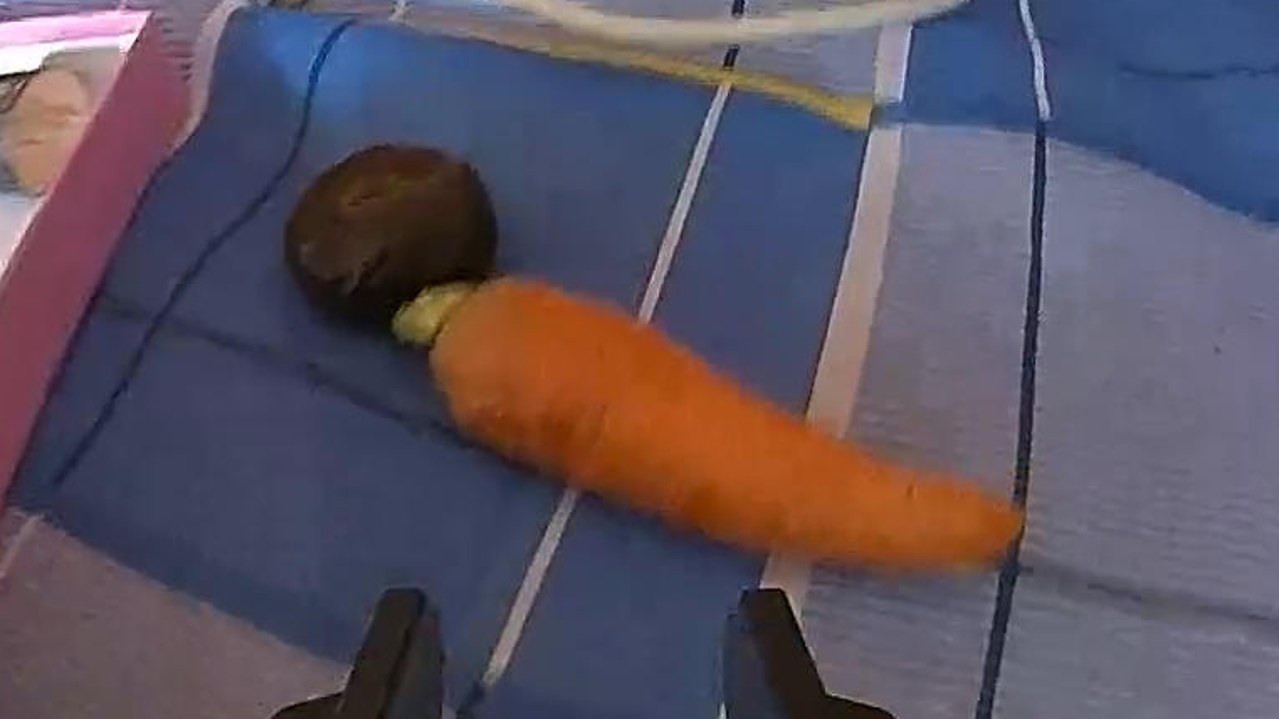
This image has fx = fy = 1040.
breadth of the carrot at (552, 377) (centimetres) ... 2.5
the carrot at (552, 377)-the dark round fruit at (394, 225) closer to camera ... carrot
